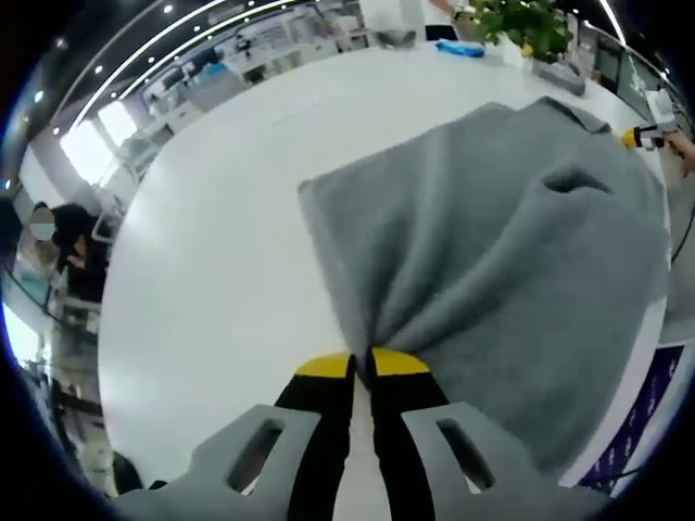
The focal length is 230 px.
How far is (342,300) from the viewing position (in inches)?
5.74

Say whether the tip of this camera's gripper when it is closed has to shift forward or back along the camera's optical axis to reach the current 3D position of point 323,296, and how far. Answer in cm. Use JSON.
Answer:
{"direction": "forward", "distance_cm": 3.3}

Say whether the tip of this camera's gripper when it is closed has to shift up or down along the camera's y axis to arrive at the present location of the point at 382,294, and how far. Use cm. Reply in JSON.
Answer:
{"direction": "up", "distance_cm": 2.5}

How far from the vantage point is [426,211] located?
15.8cm

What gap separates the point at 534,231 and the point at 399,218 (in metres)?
0.102

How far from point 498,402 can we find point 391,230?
13.3cm

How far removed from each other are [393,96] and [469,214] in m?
0.303

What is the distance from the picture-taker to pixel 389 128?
26.2 centimetres

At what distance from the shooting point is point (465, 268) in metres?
0.136

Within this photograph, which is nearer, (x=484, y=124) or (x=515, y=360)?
(x=515, y=360)

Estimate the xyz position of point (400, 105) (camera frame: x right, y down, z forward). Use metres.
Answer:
(0.067, -0.227, 0.300)

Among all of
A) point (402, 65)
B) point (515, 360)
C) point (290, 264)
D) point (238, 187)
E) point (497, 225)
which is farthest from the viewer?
point (402, 65)

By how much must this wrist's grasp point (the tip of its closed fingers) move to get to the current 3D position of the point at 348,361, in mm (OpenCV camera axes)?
(-1, -1, -27)

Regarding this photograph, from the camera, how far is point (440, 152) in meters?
0.181

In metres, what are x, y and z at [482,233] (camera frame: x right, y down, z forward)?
(0.087, -0.013, 0.143)

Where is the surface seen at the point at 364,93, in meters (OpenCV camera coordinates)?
(0.015, -0.297, 0.358)

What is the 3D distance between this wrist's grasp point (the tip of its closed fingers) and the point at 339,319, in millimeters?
22

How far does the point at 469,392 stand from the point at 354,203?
158 millimetres

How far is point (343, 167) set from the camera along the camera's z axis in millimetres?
214

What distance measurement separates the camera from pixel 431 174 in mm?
174

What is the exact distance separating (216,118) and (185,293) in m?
0.720

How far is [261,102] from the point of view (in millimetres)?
517

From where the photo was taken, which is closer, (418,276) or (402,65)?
(418,276)

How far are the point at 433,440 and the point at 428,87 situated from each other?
47.8 cm

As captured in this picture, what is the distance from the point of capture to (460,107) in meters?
0.271

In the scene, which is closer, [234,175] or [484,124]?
[484,124]

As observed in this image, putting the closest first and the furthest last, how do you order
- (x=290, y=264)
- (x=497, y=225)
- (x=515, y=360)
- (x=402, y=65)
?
(x=515, y=360) < (x=497, y=225) < (x=290, y=264) < (x=402, y=65)
